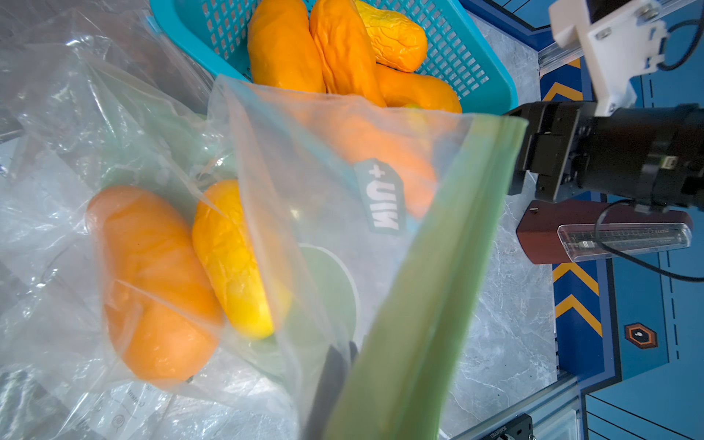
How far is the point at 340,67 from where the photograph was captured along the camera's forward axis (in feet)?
0.88

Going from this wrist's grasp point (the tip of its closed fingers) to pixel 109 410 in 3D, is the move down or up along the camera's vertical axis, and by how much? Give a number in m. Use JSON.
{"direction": "down", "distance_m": 0.105}

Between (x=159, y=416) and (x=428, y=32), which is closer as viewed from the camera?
(x=159, y=416)

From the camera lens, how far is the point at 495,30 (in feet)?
1.70

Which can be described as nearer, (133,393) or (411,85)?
(133,393)

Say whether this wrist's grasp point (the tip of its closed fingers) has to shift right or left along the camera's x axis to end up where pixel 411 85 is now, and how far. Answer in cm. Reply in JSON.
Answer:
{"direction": "right", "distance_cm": 8.8}

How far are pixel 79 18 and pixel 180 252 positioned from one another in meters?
0.22

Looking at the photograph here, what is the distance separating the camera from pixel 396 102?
12.45 inches

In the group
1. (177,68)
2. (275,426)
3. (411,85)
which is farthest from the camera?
(411,85)

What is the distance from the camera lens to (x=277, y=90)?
22.4cm

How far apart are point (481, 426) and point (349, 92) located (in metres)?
0.54

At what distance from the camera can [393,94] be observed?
314 mm

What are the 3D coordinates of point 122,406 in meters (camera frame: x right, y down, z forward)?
(-0.192, 0.155, 0.214)

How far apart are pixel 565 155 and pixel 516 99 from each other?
22.6cm

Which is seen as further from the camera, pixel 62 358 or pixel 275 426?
pixel 275 426

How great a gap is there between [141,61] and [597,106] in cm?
38.2

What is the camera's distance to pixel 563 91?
618mm

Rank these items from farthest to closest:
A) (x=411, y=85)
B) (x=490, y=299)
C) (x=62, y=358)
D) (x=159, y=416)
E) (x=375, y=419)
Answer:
1. (x=490, y=299)
2. (x=411, y=85)
3. (x=159, y=416)
4. (x=62, y=358)
5. (x=375, y=419)

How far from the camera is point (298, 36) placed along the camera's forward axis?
24.5 cm

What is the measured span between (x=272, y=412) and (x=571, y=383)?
2.228 ft

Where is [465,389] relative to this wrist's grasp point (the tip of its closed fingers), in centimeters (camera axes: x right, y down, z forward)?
(20.4, 22.2, 31.8)

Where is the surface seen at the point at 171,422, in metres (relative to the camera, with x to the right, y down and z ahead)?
(-0.161, 0.181, 0.229)

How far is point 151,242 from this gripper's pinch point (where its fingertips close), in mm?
166

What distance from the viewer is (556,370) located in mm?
548

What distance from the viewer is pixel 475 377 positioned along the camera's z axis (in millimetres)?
425

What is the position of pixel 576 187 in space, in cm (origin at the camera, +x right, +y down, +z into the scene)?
(17.4, -2.0, 18.4)

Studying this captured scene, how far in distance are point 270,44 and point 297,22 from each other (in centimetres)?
4.6
